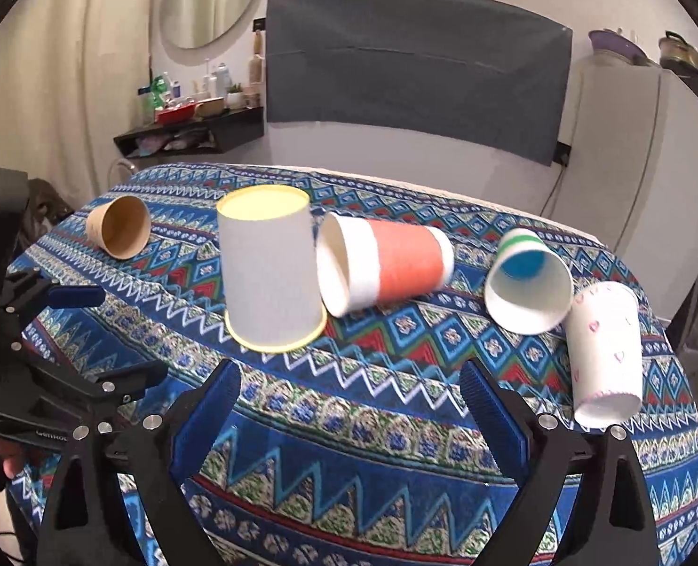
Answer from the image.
point [296, 357] depth value: 185 millimetres
viewer distance to point [530, 169]: 905 millimetres
camera depth of point [148, 245]: 282 millimetres
depth order point [390, 99] vs point [349, 158] - farther: point [349, 158]
